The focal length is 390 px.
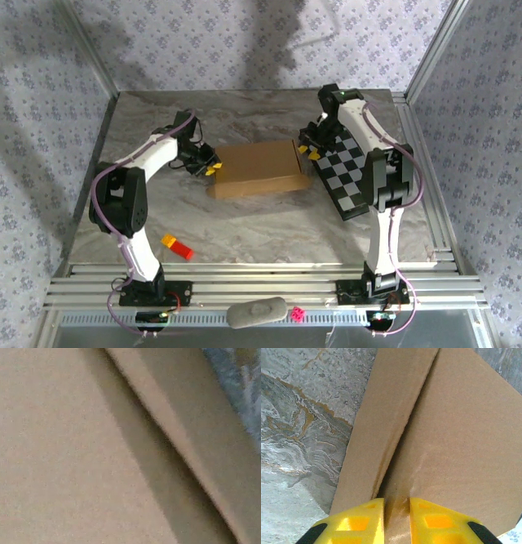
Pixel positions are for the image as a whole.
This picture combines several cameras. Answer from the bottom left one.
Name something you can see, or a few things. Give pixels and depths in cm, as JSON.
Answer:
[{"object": "paper box", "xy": [14, 448], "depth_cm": 15.8}]

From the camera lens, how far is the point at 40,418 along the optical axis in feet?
0.464

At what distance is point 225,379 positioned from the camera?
0.165 metres

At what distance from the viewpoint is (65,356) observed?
123mm

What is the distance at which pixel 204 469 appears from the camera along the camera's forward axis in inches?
5.07

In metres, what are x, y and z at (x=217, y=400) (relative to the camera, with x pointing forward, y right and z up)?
(0.158, 0.036, 0.019)

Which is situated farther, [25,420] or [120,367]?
[25,420]

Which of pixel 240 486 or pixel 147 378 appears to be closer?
pixel 147 378

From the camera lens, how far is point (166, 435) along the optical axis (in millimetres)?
132

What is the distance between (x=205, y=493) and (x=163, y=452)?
0.95 inches

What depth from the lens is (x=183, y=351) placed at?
0.146 meters

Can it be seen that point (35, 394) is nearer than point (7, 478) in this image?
Yes

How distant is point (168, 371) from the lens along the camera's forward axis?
0.431 feet

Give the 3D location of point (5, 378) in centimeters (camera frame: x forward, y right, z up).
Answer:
(14.2, -4.3, 2.3)

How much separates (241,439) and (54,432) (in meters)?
0.078

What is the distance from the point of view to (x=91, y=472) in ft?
0.457

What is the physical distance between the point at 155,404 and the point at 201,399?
0.027 m

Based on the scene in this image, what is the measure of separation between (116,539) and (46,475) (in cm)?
3.6
